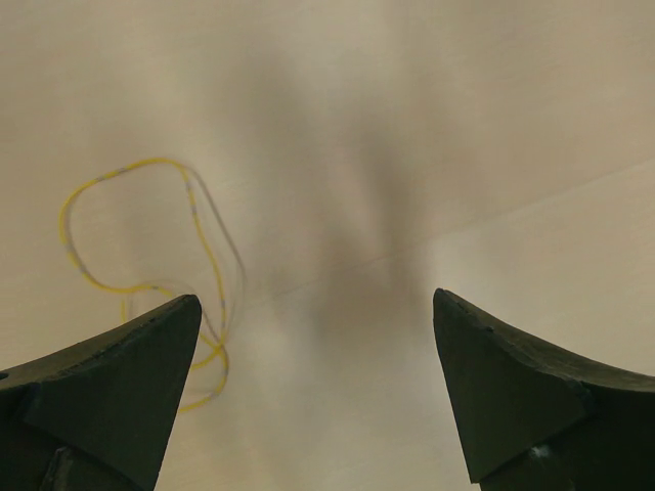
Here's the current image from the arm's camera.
(1) For the spot at (512, 475) and the spot at (511, 27), which is farther from the camera?
Solution: spot at (511, 27)
(2) Please determine how far apart the spot at (383, 103) and the spot at (360, 446) are. I need it in centimeters.
Solution: 17.5
(3) Estimate the distance from the camera to the spot at (360, 446). I need it in centimeters.
Solution: 21.0
(4) Distance of the spot at (128, 440) from the lens? I need it in centimeters.
Solution: 9.6
(5) How far is the spot at (596, 114) from me, looking through this camera? I need it in centimeters.
Solution: 18.8
(6) I'm checking: the spot at (189, 105) further than 10 cm from the camera? Return a boolean.
Solution: True
(7) What's the range from the camera to the spot at (383, 103)? I need it in centimeters.
Solution: 19.7
(8) how far is the spot at (189, 105) from the spot at (128, 440) in real life
I need it in centimeters.
Solution: 16.3
